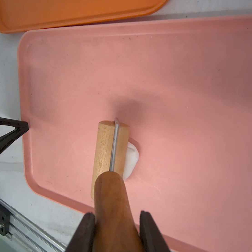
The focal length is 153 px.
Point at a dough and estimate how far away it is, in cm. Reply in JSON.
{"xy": [131, 157], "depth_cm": 20.6}
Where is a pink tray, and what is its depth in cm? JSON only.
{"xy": [213, 79], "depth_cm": 17.3}
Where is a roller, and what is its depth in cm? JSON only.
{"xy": [104, 150], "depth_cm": 17.2}
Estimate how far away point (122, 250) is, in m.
0.061
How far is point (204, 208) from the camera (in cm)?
20.2
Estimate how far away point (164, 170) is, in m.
0.211
